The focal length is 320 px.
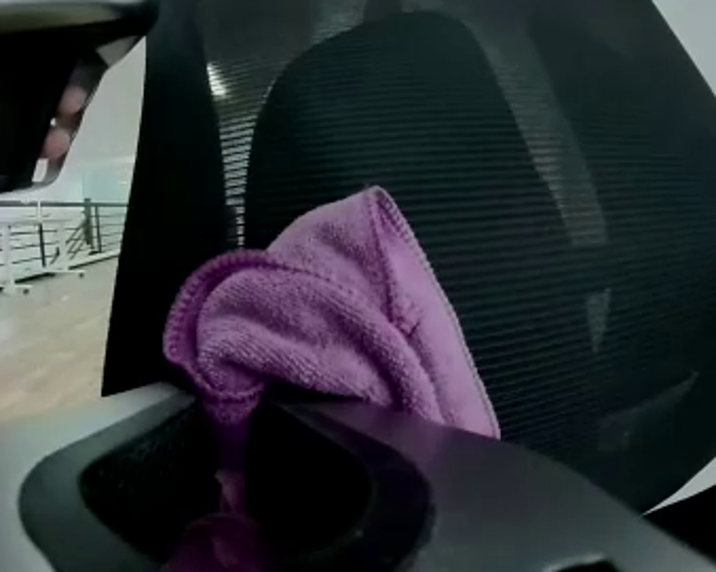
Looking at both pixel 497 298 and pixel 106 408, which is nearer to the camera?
pixel 106 408

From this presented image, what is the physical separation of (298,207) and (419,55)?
0.385 feet

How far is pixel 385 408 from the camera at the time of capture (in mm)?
94

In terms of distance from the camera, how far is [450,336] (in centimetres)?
11.4

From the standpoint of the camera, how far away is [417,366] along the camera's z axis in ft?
0.325

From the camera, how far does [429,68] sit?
0.534 ft

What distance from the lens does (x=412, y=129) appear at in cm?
15.7

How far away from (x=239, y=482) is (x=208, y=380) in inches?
1.81

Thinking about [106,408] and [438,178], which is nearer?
[106,408]

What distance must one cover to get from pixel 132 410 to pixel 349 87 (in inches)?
6.87

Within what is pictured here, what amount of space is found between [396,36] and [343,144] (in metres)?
0.085

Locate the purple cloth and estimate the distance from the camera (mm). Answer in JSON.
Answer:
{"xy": [343, 309], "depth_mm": 93}

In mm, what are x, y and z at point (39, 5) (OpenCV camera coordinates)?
(-80, -77, 35)

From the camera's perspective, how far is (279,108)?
15.0 centimetres

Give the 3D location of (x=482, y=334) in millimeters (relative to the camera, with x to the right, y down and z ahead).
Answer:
(58, 23, 156)

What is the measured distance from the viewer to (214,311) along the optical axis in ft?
0.288

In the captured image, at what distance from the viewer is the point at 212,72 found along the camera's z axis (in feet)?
0.492
